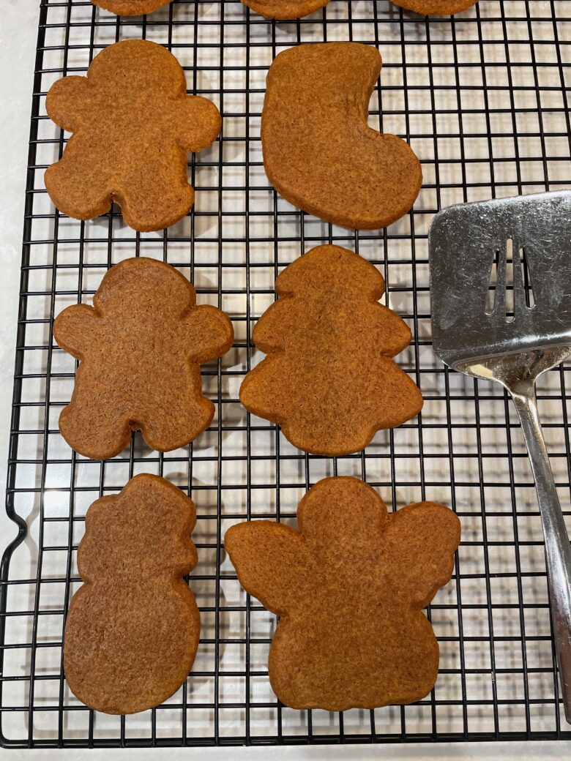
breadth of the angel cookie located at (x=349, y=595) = 9 cm
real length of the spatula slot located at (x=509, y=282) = 3 cm
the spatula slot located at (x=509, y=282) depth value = 42 cm
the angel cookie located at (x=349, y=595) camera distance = 39 cm
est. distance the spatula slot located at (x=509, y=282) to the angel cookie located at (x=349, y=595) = 14 cm
